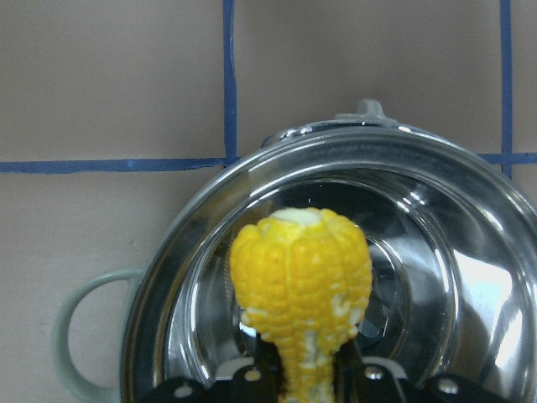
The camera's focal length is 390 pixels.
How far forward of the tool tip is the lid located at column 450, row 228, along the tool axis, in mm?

76

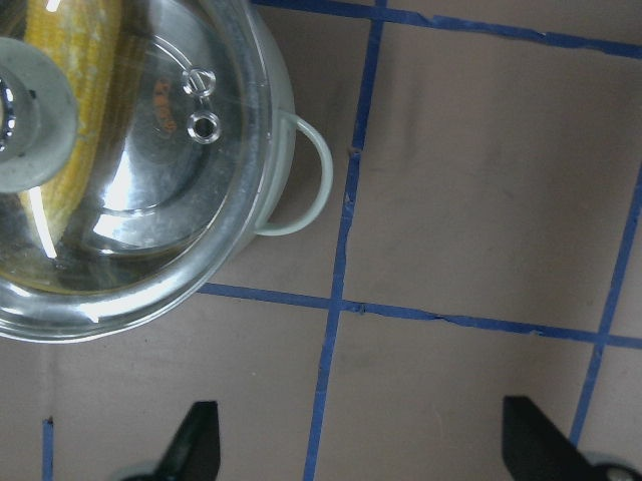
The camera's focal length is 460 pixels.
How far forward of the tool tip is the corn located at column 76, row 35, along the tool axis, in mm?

133

